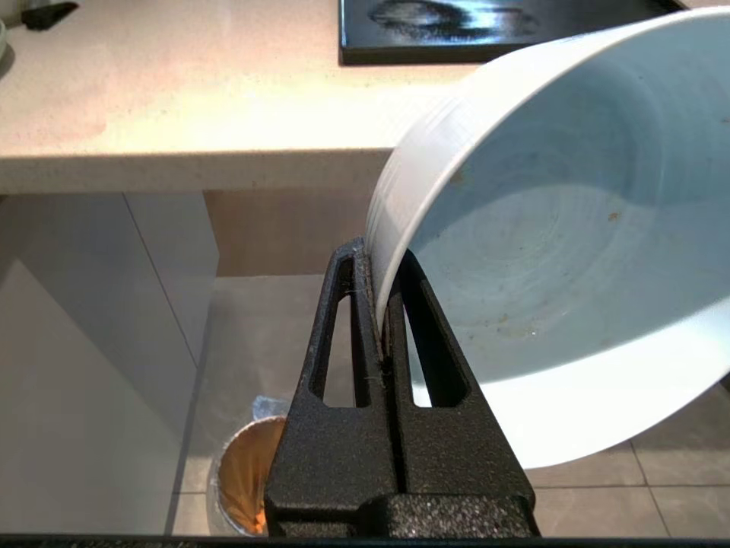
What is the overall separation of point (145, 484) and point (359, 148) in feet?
2.208

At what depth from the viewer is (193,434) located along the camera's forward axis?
1065 millimetres

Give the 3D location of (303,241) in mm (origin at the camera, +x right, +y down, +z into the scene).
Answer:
(-185, -95, 1471)

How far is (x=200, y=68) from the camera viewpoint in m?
0.476

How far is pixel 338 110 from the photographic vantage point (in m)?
0.431

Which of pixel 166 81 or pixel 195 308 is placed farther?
pixel 195 308

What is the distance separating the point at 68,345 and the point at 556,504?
941mm

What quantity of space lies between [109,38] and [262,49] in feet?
0.571

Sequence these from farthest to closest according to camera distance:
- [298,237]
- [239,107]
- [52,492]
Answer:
[298,237] > [52,492] > [239,107]

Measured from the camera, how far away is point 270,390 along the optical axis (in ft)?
3.751

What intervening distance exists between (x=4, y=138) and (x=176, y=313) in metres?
0.589

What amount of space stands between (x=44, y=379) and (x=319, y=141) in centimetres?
39.1

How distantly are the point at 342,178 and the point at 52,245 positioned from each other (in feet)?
1.133

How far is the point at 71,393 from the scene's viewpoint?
0.555 m

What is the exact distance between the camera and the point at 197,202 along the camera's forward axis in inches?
43.59

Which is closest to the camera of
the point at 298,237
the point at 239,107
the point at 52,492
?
the point at 239,107

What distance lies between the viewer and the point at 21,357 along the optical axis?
0.462 meters

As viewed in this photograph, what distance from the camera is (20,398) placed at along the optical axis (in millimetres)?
459

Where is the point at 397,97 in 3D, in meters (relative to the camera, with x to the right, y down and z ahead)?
(0.028, -0.159, 0.450)

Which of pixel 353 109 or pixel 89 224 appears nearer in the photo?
pixel 353 109

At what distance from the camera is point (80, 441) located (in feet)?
1.883

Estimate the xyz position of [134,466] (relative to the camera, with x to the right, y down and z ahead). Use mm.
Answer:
(-355, 295, 729)

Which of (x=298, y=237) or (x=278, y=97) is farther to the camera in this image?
(x=298, y=237)
